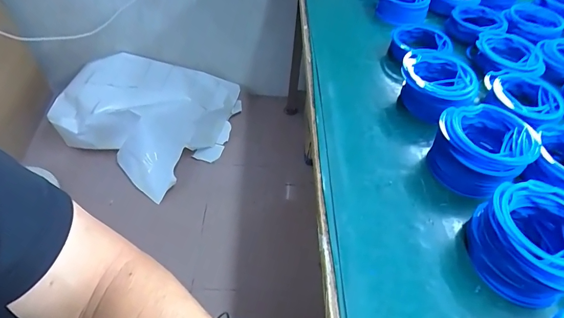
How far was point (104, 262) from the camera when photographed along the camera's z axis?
28.5 centimetres

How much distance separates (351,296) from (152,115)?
1.164 m

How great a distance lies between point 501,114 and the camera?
0.456m

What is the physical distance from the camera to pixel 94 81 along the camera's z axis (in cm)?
146.2

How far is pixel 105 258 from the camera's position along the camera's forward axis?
28.6 centimetres

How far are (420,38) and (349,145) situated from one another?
0.307 m

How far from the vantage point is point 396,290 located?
35.0 cm

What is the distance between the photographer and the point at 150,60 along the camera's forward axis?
150.7 cm

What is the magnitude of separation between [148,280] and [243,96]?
59.08 inches

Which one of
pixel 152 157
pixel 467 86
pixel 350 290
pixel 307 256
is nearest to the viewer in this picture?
pixel 350 290

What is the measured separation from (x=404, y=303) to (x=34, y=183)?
328mm

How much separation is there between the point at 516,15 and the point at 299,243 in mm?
1455

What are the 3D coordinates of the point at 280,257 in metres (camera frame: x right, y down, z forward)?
(-0.010, 0.524, 1.959)

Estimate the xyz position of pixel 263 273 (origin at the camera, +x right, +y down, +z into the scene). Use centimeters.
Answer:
(-10.1, 61.7, 198.5)

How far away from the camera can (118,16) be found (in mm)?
1565

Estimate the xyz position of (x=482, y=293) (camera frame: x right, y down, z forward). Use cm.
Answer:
(19.8, 13.2, 36.2)

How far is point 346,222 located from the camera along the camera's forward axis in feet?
1.308

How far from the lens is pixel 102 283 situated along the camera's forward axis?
0.281 meters

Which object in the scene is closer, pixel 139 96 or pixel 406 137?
pixel 406 137

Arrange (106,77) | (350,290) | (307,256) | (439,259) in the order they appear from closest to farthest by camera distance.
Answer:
(350,290), (439,259), (106,77), (307,256)

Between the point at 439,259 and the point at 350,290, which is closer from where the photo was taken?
the point at 350,290

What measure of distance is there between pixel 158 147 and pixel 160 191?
153 mm
